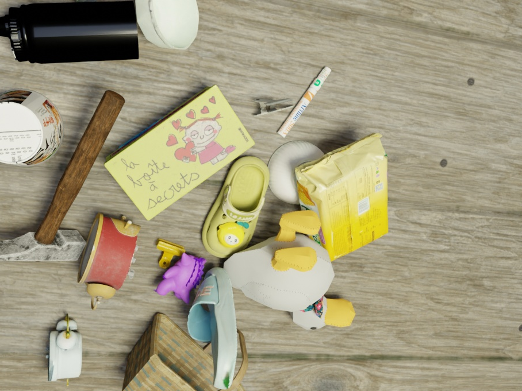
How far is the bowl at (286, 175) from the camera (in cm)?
94.5
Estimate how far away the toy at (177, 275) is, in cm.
92.6
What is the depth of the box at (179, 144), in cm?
87.5
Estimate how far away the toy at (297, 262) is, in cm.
93.5
